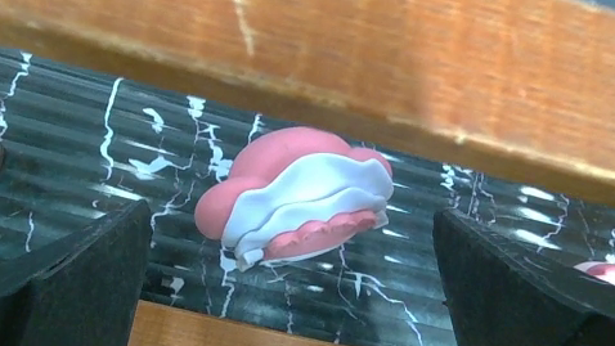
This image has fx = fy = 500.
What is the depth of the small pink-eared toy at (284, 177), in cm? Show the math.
True size ~ 3.8 cm
Endpoints: (264, 135), (320, 254)
Size in pixels = sqrt((320 - 264)**2 + (254 - 135)**2) = 132 px
Distance from the camera = focal length * true size / size in pixels = 500 * 3.8 / 132 = 14.4 cm
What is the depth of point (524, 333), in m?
0.092
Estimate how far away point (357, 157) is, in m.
0.141
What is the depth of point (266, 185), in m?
0.134
